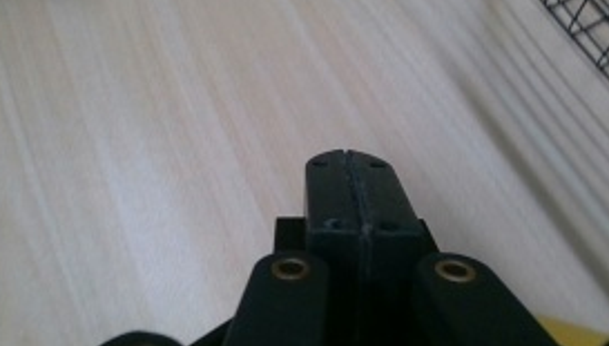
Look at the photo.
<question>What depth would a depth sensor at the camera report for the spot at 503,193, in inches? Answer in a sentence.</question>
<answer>The picture puts the spot at 503,193 at a depth of 5.4 in.</answer>
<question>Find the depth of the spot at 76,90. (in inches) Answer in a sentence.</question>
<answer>The distance between the lens and the spot at 76,90 is 6.8 in.</answer>
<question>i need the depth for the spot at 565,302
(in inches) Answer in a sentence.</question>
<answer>In this image, the depth of the spot at 565,302 is roughly 5.0 in.</answer>
